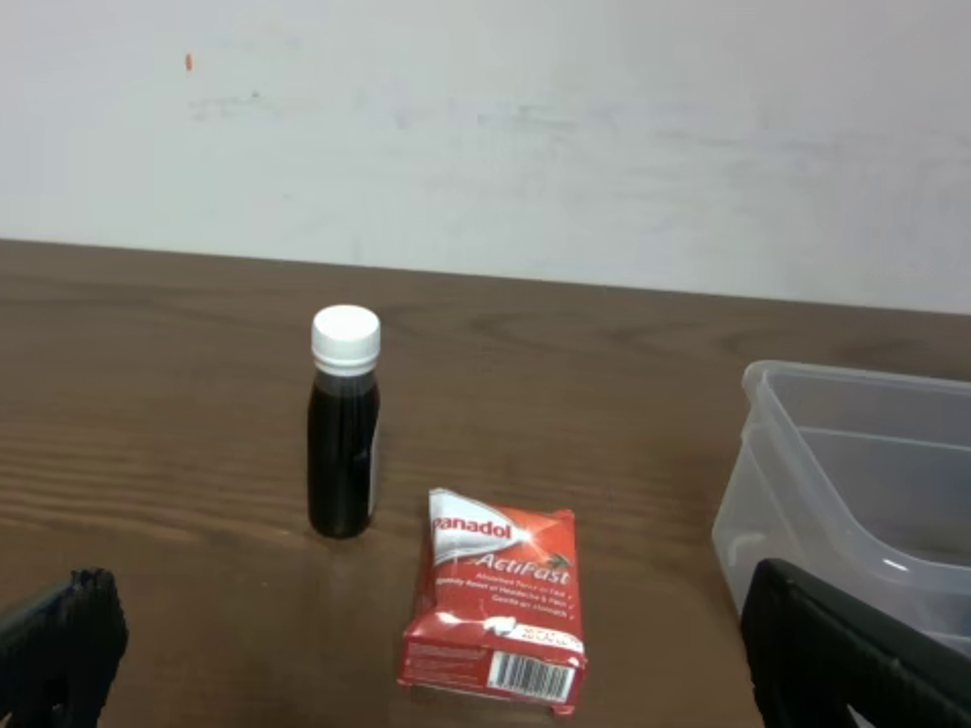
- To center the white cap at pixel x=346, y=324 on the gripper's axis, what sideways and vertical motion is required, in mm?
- The gripper should go 30 millimeters to the left and 36 millimeters down.
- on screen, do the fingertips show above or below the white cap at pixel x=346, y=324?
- The fingertips appear below the white cap at pixel x=346, y=324 in the photo.
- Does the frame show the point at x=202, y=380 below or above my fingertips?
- The point at x=202, y=380 appears above the fingertips in the frame.
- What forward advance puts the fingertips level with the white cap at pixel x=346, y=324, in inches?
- Something like 7.5 inches.
